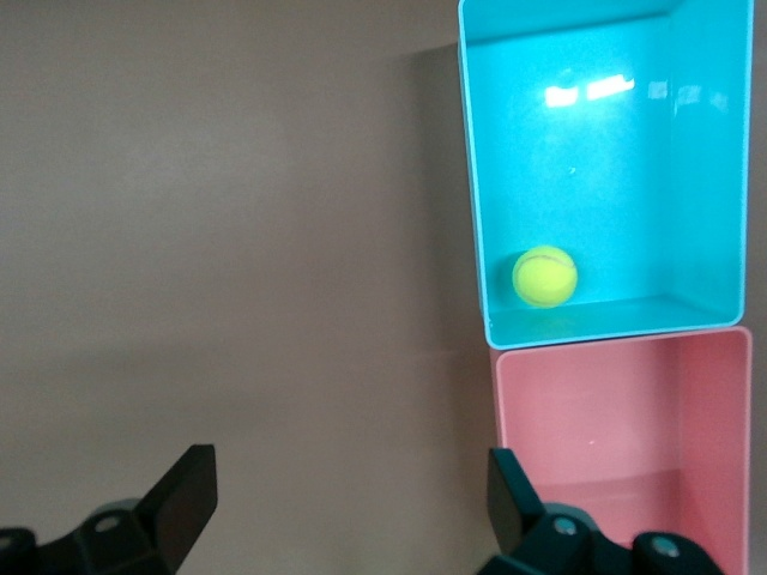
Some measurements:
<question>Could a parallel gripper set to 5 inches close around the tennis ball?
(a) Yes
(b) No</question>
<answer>(a) Yes</answer>
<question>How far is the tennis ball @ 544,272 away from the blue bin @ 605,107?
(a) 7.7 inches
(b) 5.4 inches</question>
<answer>(a) 7.7 inches</answer>
